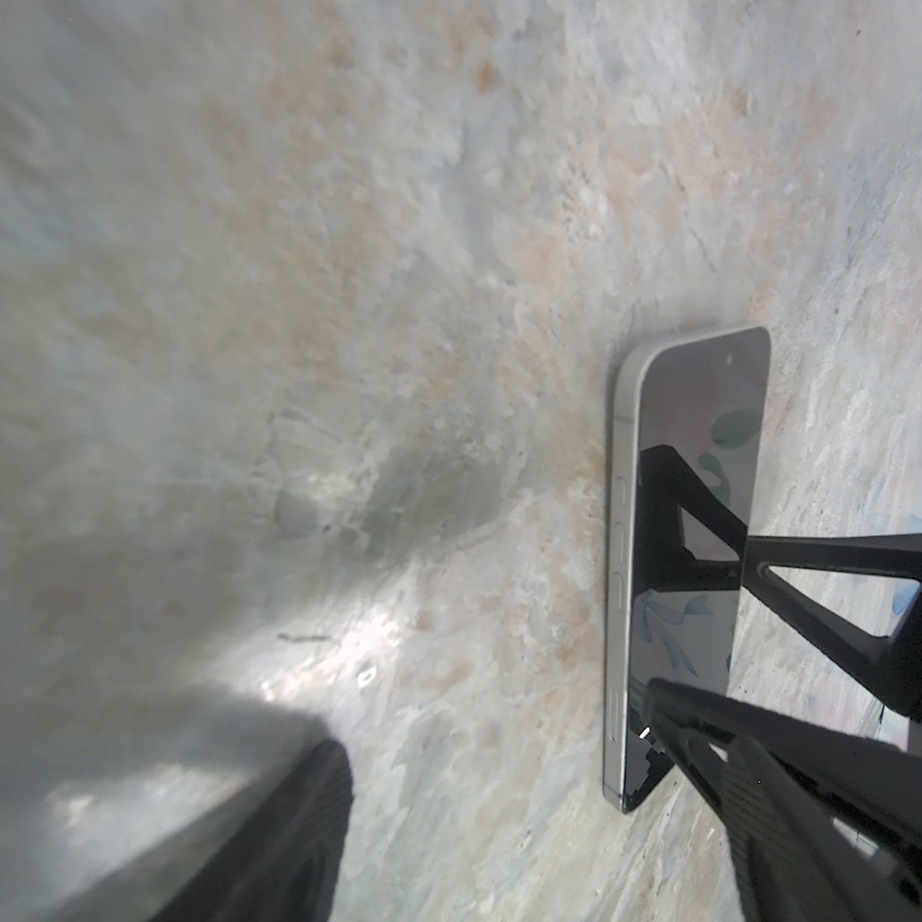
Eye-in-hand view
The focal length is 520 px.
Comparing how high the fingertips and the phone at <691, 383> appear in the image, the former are lower.
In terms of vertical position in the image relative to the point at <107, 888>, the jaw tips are further up.
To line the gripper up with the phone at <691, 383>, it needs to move 45mm to the right.
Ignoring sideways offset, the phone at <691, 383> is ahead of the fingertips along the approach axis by 75mm.
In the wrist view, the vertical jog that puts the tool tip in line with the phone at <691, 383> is 43mm up.
